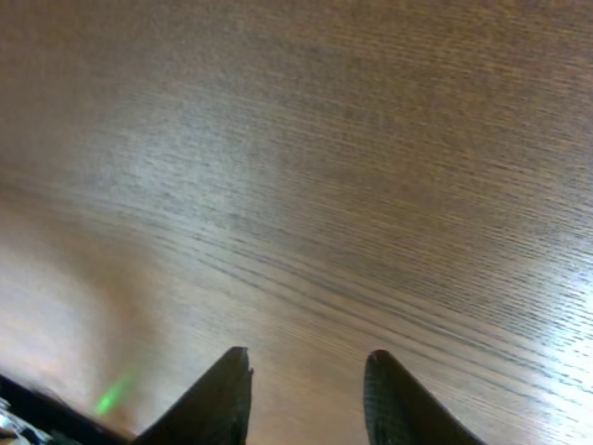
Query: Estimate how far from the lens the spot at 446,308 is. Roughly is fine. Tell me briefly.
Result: It's roughly 7 inches from the lens.
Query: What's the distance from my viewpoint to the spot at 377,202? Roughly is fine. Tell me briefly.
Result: 7 inches from the camera.
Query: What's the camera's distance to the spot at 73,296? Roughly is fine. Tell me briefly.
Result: Maybe 13 inches.
